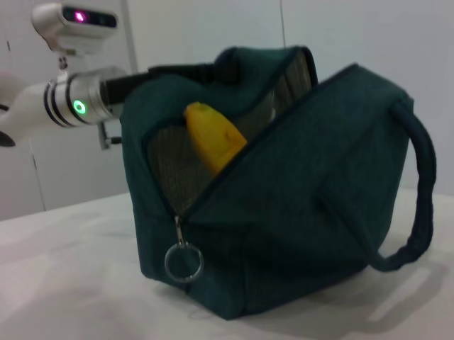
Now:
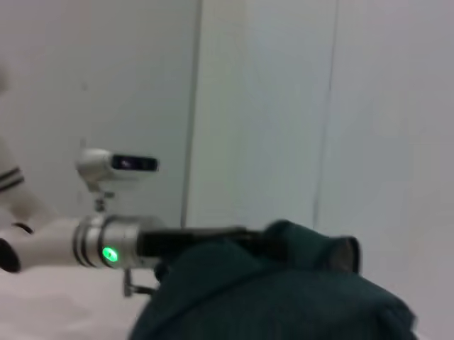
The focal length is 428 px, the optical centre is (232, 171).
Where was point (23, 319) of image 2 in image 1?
[3, 264]
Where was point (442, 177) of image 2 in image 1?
[419, 17]
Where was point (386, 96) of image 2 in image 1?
out of view
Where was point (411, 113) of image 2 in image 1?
out of view
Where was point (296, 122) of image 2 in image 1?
[250, 13]
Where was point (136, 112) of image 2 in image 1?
hidden
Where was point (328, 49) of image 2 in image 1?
out of view
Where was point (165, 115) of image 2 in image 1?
[104, 52]
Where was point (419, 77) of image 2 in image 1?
out of view
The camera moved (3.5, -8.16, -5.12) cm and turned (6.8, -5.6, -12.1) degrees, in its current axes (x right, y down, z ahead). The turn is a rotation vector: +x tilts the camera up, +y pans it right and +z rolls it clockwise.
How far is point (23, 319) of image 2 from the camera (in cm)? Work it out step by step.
In image 1: (3, 264)
Lens distortion: small
With the camera's turn undone = (3, 264) rotated by (-6.8, 5.6, 12.1) degrees = (30, 267)
Disparity in y = 267 - 319 = -52 px
Pixels from centre = 267 - 171 = 96 px
Depth = (focal length * move down - pixels from centre * move ahead) / disparity = (428 * (-8.16) - 96 * (-5.12)) / (-52) = (-3492.48 - (-491.52)) / (-52) = -3000.96 / (-52) = 57.7 cm
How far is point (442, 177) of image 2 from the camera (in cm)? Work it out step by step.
In image 1: (419, 17)
Lens distortion: small
With the camera's turn undone = (419, 17) rotated by (-6.8, 5.6, 12.1) degrees = (488, 113)
Disparity in y = 113 - 177 = -64 px
Pixels from centre = 113 - 171 = -58 px
Depth = (focal length * move down - pixels from centre * move ahead) / disparity = (428 * (-8.16) - (-58) * (-5.12)) / (-64) = (-3492.48 - 296.96) / (-64) = -3789.44 / (-64) = 59.2 cm
